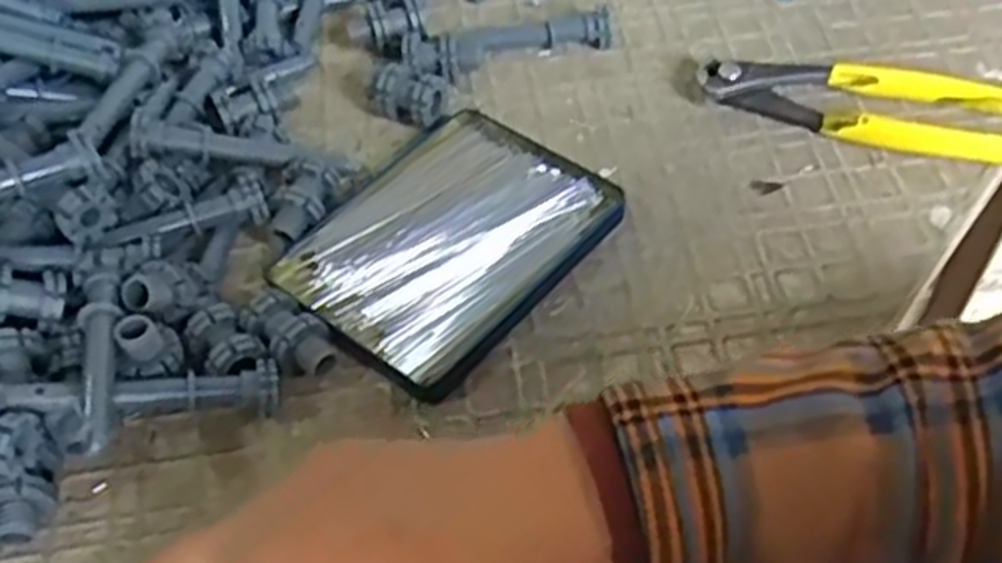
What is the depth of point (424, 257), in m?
0.408
